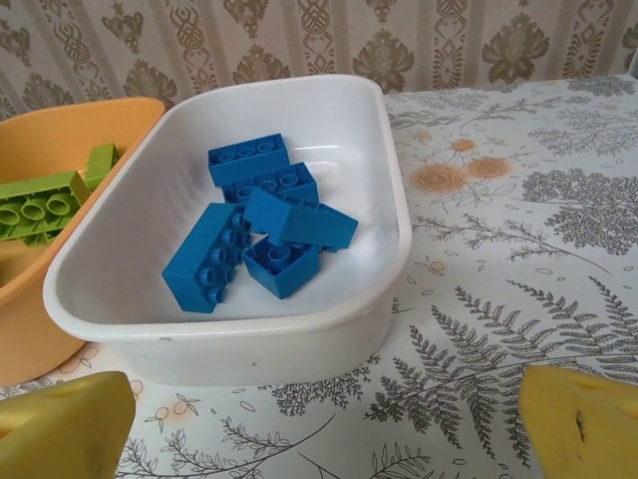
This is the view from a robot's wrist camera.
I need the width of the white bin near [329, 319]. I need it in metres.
0.161 m

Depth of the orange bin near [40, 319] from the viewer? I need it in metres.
0.186 m or so.

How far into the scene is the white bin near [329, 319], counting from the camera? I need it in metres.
I'd say 0.136 m.

